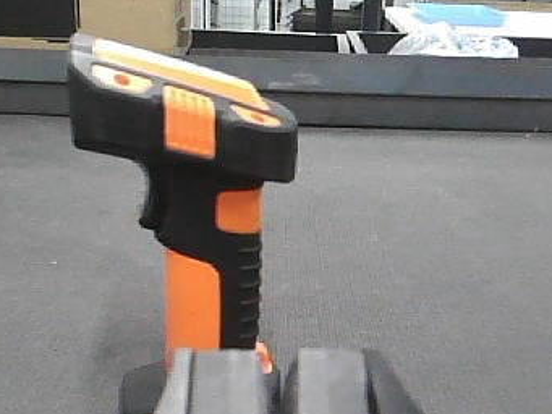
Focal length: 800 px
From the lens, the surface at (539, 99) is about 913 millimeters away.
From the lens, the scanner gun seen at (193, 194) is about 331 millimeters away.
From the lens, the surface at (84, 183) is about 712 millimeters away.
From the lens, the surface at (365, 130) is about 916 millimeters away.
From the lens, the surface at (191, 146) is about 310 millimeters away.
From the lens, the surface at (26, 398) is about 405 millimeters away.
